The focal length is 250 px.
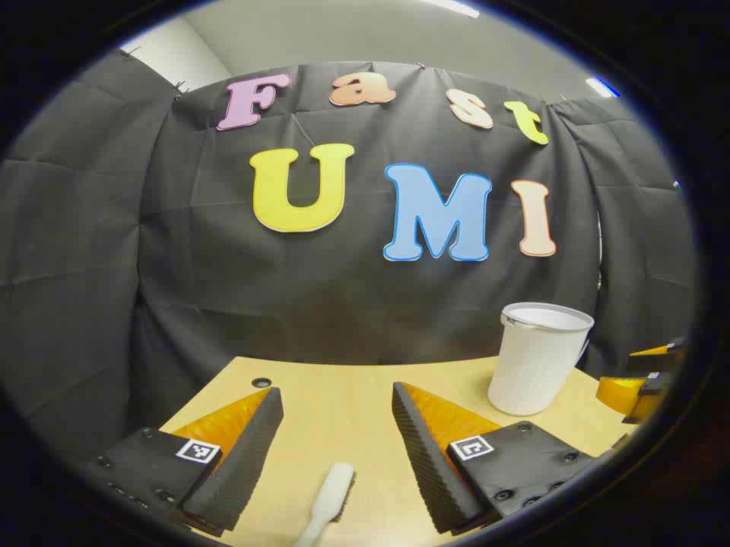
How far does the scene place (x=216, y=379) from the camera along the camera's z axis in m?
0.520

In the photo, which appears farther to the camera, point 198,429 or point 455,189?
point 455,189

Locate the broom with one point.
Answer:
(328, 501)

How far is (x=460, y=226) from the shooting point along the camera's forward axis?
71.1 centimetres

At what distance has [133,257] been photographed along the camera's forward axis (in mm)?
627

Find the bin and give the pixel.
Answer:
(538,356)

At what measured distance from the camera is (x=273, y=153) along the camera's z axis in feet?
2.172

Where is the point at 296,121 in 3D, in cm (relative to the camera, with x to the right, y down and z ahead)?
(-21.5, -60.5, 67.0)

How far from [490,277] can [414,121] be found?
0.660 meters

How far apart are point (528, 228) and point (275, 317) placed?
0.921m

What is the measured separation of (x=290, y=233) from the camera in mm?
673

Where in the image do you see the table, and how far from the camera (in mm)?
(335,394), 537 mm

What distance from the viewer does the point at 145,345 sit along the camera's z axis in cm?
63.3

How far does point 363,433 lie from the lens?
394mm

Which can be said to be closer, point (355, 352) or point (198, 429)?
point (198, 429)

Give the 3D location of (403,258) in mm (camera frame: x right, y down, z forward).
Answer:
(111, -48, 693)

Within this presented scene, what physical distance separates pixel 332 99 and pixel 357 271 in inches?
28.39

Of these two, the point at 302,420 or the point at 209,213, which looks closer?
the point at 302,420

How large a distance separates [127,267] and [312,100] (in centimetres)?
102.2

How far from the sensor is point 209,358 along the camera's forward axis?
663mm
